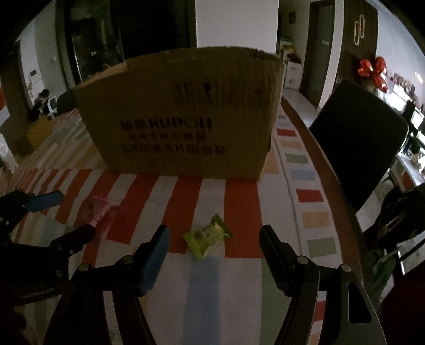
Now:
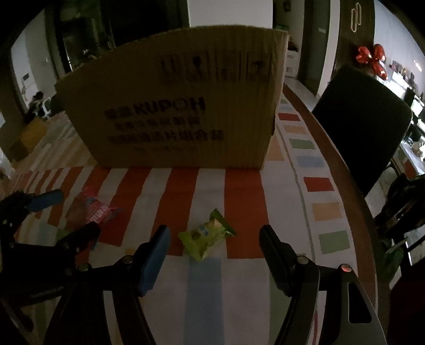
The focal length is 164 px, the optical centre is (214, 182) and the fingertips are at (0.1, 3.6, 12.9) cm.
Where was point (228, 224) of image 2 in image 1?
[227, 228]
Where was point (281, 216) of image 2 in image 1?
[275, 222]
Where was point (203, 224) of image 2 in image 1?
[205, 226]
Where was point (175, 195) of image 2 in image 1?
[180, 200]
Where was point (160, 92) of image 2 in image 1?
[174, 111]
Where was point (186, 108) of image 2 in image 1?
[195, 126]
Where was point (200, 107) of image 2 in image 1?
[207, 126]
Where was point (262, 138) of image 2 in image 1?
[259, 155]
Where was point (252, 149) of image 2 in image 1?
[250, 163]
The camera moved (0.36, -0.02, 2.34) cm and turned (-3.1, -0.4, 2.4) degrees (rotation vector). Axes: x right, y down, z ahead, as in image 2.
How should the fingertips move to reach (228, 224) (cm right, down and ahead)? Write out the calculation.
Match in image 1: (227, 228)
Lens distortion: small
With the camera's turn undone = (227, 228) rotated by (3.1, 0.4, -2.4) degrees = (230, 218)
Disparity in y = 218 - 224 = -6 px, too small to triangulate
Depth by eye ≈ 14.5 cm
Right of the camera = (x - centre x) · depth / focal length = (228 - 214) · 14.5 / 164 = 1.2 cm
Down from the camera = (y - centre y) · depth / focal length = (224 - 182) · 14.5 / 164 = 3.7 cm
From the fingertips = (right, down, depth) - fingertips = (1.2, 3.7, 14.5) - (0.1, 3.6, 12.9) = (1.1, 0.1, 1.6) cm
Is that point where the fingertips would close? maybe
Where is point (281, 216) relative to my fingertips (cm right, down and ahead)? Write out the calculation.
Match in image 1: (275, 222)
Lens distortion: small
With the camera's turn undone = (275, 222) rotated by (3.1, 0.4, -2.4) degrees = (277, 210)
Disparity in y = 210 - 216 = -6 px, too small to triangulate
Depth by eye ≈ 15.3 cm
Right of the camera ≈ 6.7 cm
Down from the camera ≈ 3.4 cm
From the fingertips = (right, down, depth) - fingertips = (6.7, 3.4, 15.3) - (0.1, 3.6, 12.9) = (6.6, -0.2, 2.4) cm
Is that point where the fingertips would close? no
